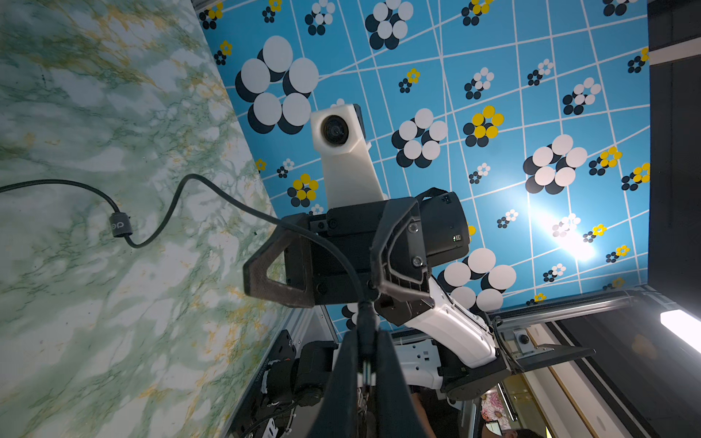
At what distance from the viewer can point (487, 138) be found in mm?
632

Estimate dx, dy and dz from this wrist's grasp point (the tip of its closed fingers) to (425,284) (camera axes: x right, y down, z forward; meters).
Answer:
(0.044, 0.000, 0.074)

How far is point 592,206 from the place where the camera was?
2.115 ft

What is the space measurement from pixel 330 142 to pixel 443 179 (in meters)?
0.540

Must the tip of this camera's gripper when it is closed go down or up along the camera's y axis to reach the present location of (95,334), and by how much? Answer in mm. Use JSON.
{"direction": "down", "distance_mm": 81}

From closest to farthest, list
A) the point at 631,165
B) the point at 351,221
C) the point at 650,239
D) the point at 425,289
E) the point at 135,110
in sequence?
the point at 425,289 → the point at 351,221 → the point at 135,110 → the point at 631,165 → the point at 650,239

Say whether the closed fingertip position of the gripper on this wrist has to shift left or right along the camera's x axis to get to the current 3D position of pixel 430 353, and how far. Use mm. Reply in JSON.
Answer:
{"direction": "right", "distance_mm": 124}

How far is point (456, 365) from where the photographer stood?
0.421 m

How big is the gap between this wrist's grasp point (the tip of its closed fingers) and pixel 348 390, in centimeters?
3.0

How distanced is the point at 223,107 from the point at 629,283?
3.810ft

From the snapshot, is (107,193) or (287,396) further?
(287,396)

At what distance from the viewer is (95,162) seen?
0.306 m

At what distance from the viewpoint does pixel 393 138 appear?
65.7cm

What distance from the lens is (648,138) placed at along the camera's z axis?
1.925ft

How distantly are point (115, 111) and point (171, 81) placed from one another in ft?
0.457

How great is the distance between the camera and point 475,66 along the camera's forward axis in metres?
0.591

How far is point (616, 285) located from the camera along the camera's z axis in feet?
2.270

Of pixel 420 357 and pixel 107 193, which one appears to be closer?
pixel 107 193

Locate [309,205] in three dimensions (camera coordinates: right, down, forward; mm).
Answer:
(-156, -2, 726)

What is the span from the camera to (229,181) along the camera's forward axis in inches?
20.99

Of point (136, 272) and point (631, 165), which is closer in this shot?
point (136, 272)

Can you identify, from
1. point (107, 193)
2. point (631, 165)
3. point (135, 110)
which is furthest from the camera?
point (631, 165)

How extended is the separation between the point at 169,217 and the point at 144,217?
0.107 feet

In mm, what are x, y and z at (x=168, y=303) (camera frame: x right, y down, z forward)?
(-275, 129, 347)

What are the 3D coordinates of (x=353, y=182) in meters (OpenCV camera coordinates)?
(-0.007, -0.018, 0.197)

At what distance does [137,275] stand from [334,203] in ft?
1.011

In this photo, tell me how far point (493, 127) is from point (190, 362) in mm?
756
